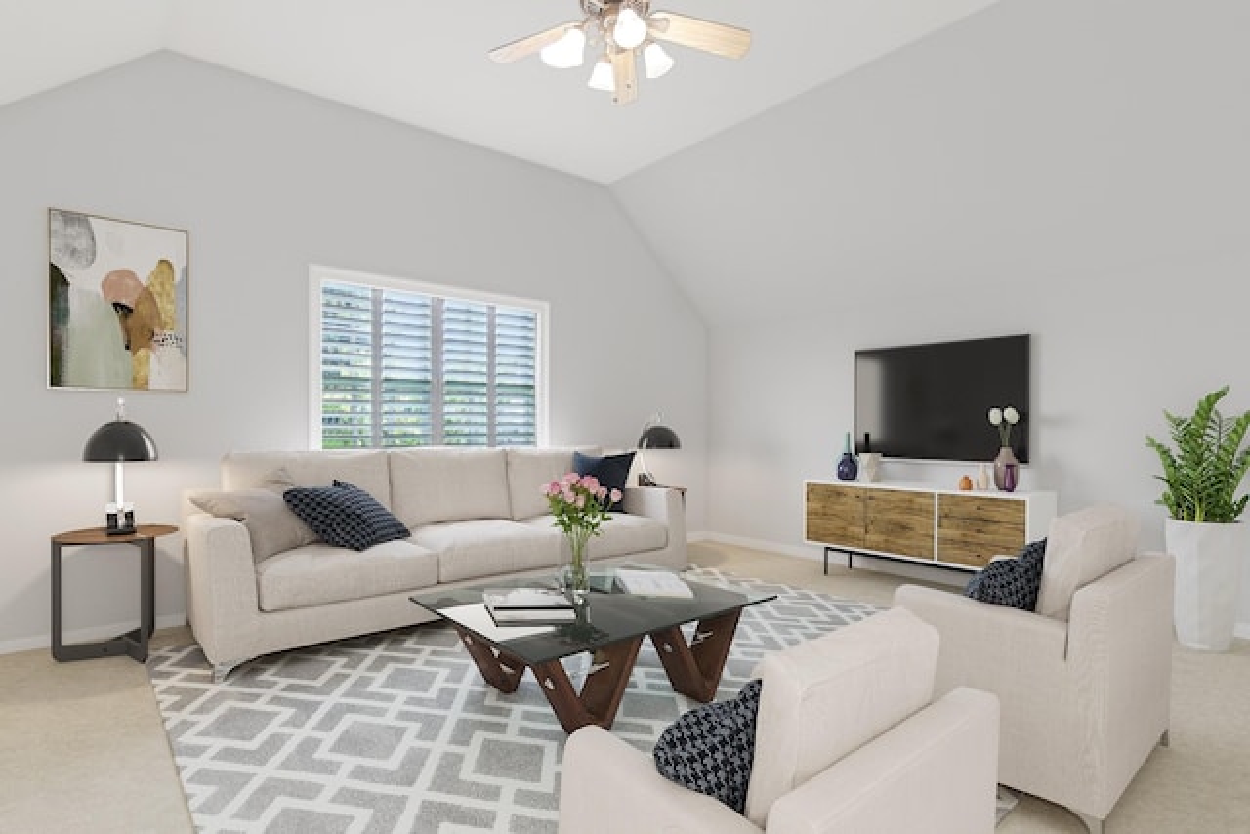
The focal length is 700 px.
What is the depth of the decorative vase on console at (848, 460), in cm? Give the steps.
Edge pixels: (847, 432), (847, 482)
Real span ≈ 37.7 cm
Apparent span = 482 - 432 = 50 px
Distance = focal length * real span / apparent span = 700 * 37.7 / 50 = 527.8 cm
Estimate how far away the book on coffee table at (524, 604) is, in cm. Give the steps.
Edge pixels: (485, 608), (574, 605)
Real span ≈ 34.5 cm
Apparent span = sqrt((574 - 485)^2 + (608 - 605)^2) = 89 px
Distance = focal length * real span / apparent span = 700 * 34.5 / 89 = 271.3 cm
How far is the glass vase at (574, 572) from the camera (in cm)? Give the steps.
Edge pixels: (574, 529), (574, 606)
Real span ≈ 31.0 cm
Apparent span = 606 - 529 = 77 px
Distance = focal length * real span / apparent span = 700 * 31.0 / 77 = 281.8 cm
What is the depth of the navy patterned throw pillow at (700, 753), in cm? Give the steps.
Edge pixels: (744, 685), (743, 814)
Real span ≈ 21.6 cm
Apparent span = sqrt((744 - 743)^2 + (814 - 685)^2) = 129 px
Distance = focal length * real span / apparent span = 700 * 21.6 / 129 = 117.2 cm
